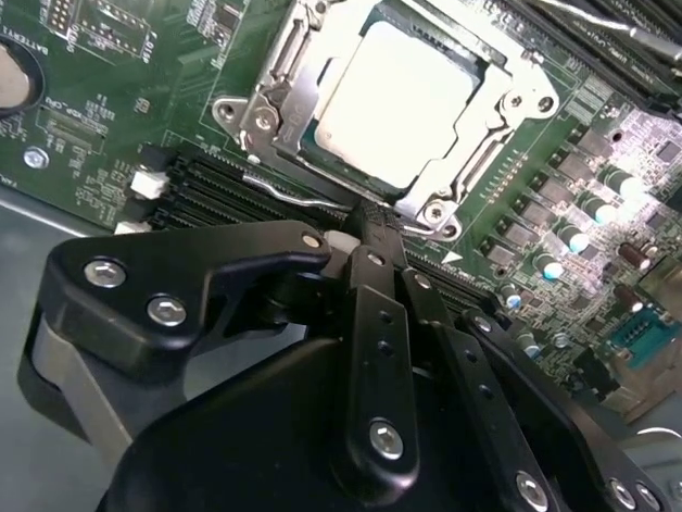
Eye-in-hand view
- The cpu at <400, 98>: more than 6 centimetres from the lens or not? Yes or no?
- yes
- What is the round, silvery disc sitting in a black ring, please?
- A coin battery
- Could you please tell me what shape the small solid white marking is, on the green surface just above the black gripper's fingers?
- A triangle
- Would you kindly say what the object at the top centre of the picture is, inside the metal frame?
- It is a CPU seated in its socket.
